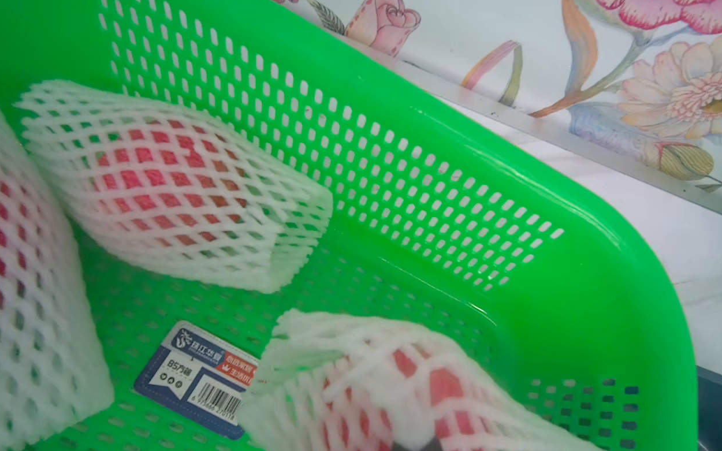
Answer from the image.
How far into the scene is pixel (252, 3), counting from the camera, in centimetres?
18cm
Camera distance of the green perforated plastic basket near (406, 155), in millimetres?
184mm
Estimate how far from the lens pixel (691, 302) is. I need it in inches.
11in
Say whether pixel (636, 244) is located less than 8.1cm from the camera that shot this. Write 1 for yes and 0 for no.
0
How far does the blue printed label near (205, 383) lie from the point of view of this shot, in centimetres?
20cm
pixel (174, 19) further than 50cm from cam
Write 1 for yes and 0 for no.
0
